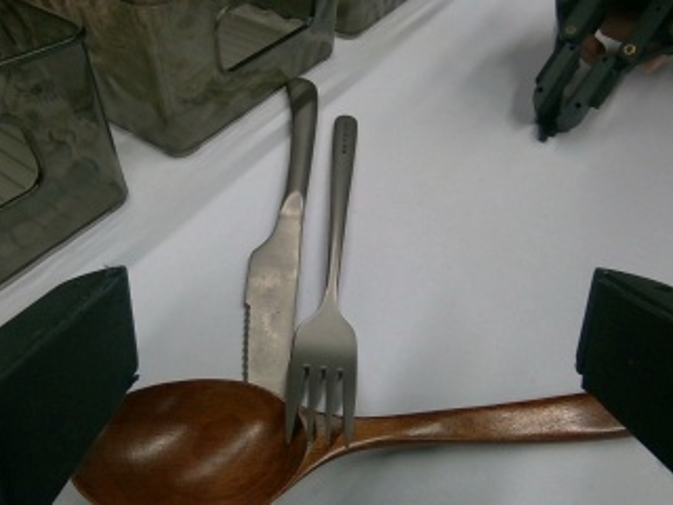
> From where the camera sits, does the knife @ <278, 285> lie nearer than the wooden spoon @ <217, 442>?
no
> Report the depth value at the fork @ <329, 316>.
18 centimeters
> ok so the spot at <579, 224> and the spot at <440, 142>, which one is further away from the camera in this shot
the spot at <440, 142>
> Depth of the spot at <638, 310> from the viewer?
8 centimeters
